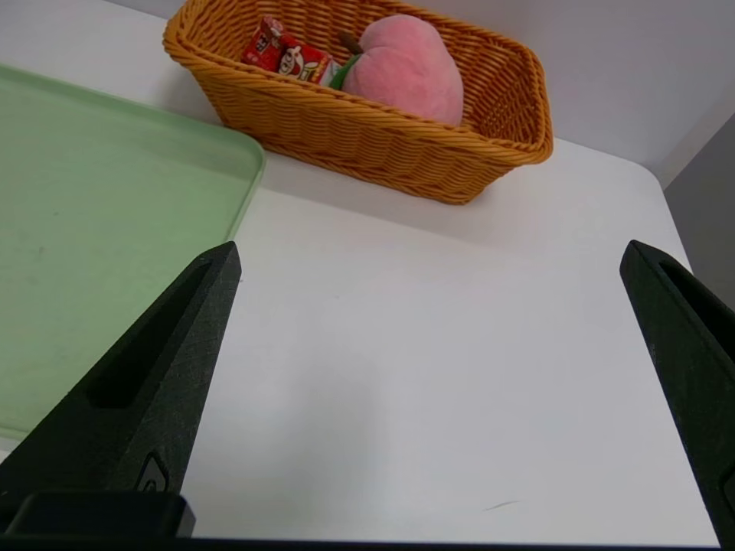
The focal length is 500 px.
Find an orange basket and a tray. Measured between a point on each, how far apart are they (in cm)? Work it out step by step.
Orange basket: at (434, 159), depth ~ 37.9 cm
Tray: at (66, 188), depth ~ 34.1 cm
Gap in the image plane ~ 25.9 cm
Depth gap = 37.9 - 34.1 = 3.8 cm
Total distance = sqrt(gap in the image plane**2 + depth gap**2) = sqrt(25.9**2 + 3.8**2) = 26.2 cm
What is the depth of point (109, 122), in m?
0.391
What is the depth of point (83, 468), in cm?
6.3
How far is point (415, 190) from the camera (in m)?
0.426
